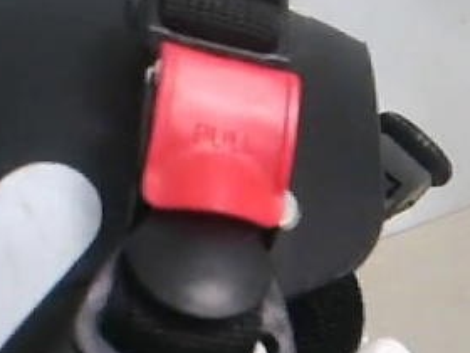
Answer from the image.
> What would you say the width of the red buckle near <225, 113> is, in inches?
0.8 inches.
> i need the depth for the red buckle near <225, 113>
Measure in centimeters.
12.0 centimeters.
